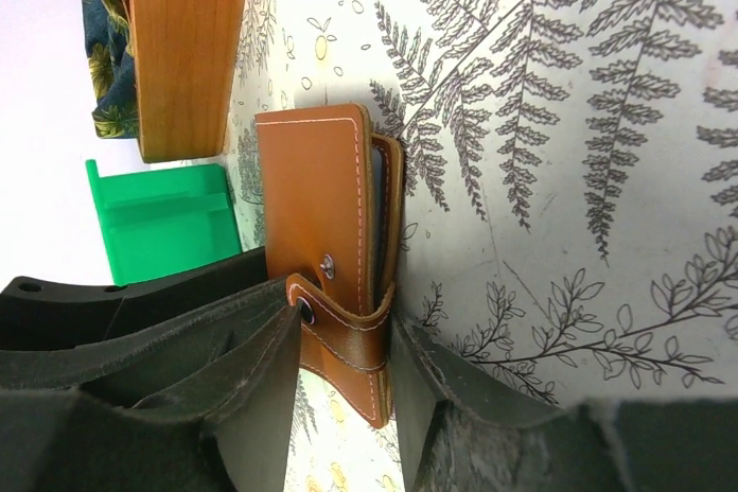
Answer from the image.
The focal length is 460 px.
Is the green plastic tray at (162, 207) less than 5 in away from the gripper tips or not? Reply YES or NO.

NO

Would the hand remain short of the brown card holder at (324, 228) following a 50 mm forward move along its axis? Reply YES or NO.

NO

